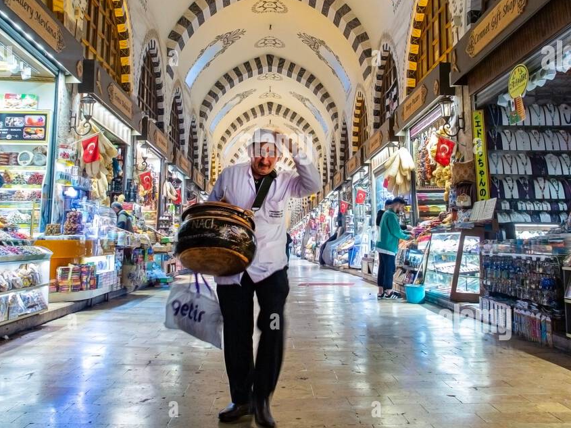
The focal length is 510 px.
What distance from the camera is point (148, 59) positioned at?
11.9 metres

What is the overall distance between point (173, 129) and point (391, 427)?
13926 millimetres

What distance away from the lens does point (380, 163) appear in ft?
41.2

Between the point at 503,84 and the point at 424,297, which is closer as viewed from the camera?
the point at 503,84

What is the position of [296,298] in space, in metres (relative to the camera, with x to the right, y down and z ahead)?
(0.15, 1.19, 7.26)

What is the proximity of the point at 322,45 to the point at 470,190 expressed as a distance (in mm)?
10537

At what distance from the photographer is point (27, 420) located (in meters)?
2.16

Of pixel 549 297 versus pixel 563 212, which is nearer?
pixel 549 297

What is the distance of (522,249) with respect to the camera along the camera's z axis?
4417mm

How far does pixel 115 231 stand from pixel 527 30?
560cm

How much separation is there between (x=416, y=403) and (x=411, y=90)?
760cm

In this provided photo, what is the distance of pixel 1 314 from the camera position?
13.1ft

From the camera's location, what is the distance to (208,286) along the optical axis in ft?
7.80

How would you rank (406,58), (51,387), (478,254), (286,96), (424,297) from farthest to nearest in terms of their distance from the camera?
(286,96) > (406,58) > (424,297) > (478,254) > (51,387)

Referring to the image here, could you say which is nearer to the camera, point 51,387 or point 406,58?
point 51,387

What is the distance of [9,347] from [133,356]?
1.04 m

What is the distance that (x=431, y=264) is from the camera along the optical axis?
6593 mm

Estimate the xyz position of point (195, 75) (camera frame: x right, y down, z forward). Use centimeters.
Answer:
(-298, -458, 1639)

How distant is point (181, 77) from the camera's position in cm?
1473

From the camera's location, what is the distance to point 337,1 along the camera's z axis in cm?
1253

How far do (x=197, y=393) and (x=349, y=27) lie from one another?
11.7 metres

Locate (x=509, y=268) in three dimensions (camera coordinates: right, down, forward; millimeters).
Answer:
(2015, 482, 4642)

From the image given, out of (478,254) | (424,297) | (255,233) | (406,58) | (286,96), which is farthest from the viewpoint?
(286,96)
